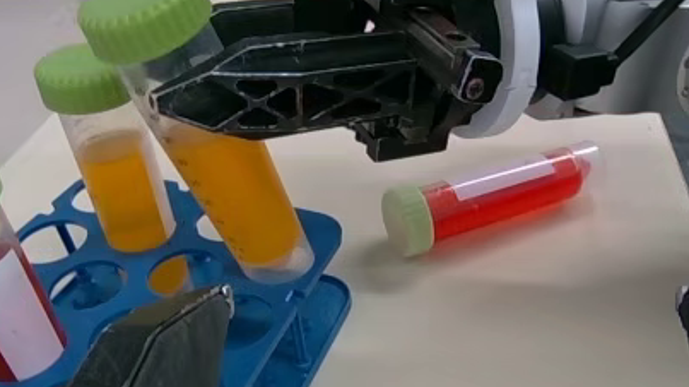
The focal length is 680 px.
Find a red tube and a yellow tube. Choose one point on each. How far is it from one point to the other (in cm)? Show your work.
Red tube: at (494, 196), depth: about 33.0 cm
Yellow tube: at (240, 197), depth: about 23.5 cm
Difference across the image: about 10.4 cm
Depth difference = 33.0 - 23.5 = 9.5 cm
Distance = sqrt(difference across the image^2 + depth difference^2) = sqrt(10.4^2 + 9.5^2) = 14.1 cm
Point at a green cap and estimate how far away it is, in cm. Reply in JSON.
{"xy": [79, 81], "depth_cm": 22.8}
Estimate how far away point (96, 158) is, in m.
0.248
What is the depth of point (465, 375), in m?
0.275
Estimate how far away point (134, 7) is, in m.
0.192
